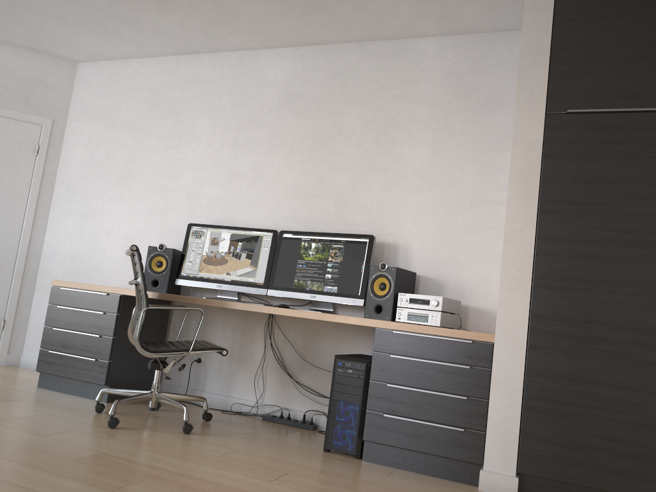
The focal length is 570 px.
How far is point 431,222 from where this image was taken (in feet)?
12.0

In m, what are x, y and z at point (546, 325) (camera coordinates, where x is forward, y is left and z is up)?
(2.76, -1.06, -0.38)

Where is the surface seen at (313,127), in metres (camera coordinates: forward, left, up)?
(4.09, 0.10, 0.86)

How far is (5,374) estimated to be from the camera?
4.30m

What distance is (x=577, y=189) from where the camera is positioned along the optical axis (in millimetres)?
2803

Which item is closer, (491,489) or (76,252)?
(491,489)

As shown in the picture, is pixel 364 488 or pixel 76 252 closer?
pixel 364 488

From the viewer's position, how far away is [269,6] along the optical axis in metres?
3.74

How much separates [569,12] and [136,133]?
3.35m

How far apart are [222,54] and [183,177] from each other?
1033mm

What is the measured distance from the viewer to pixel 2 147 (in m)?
4.81

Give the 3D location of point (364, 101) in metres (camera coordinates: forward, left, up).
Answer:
(3.98, -0.26, 1.01)

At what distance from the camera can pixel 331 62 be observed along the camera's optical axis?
13.5 ft

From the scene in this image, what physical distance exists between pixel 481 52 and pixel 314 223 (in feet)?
5.19

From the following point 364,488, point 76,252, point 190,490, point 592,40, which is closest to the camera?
point 190,490

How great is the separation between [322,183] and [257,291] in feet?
2.88

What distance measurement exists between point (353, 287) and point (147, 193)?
201 centimetres

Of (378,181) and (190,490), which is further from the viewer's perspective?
(378,181)

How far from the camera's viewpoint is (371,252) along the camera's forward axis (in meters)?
3.60

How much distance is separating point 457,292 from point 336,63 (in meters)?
1.86

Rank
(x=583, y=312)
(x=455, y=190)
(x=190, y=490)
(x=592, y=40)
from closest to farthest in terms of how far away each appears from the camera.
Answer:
1. (x=190, y=490)
2. (x=583, y=312)
3. (x=592, y=40)
4. (x=455, y=190)

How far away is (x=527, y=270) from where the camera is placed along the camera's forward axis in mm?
2824

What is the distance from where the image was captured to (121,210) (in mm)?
4629
